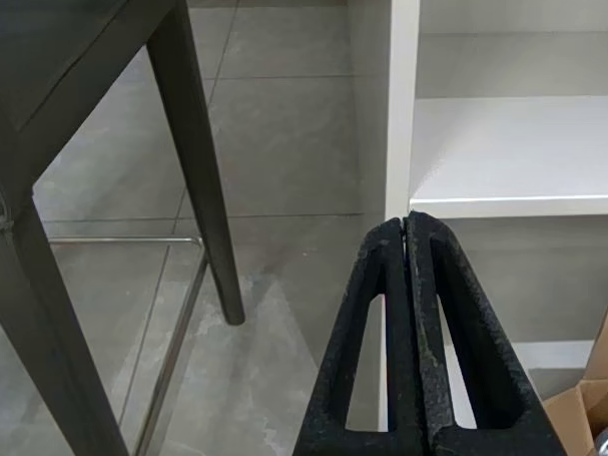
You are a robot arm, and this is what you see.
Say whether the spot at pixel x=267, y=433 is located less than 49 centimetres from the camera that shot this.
No.
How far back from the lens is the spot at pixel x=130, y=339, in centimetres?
Roughly 105.5 centimetres.
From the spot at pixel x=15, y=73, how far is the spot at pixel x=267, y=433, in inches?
Roughly 23.6 inches.
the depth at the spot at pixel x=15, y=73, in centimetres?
Roughly 47.2 centimetres.
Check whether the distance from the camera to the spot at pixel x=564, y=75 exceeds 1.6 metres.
No.
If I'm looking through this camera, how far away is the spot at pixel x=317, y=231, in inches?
Roughly 48.9 inches.
